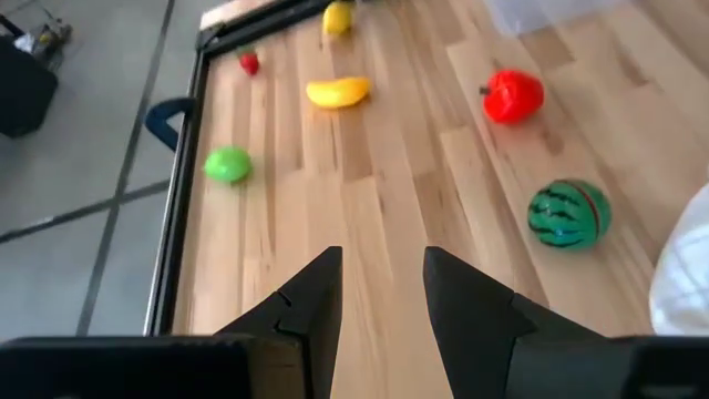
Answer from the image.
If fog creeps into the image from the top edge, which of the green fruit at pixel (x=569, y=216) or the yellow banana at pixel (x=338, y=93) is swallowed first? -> the yellow banana
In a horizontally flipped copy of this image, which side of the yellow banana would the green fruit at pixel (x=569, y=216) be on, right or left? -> left
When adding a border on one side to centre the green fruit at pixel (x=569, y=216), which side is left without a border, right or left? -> left
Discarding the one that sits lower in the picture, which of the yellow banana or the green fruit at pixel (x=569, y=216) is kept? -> the yellow banana
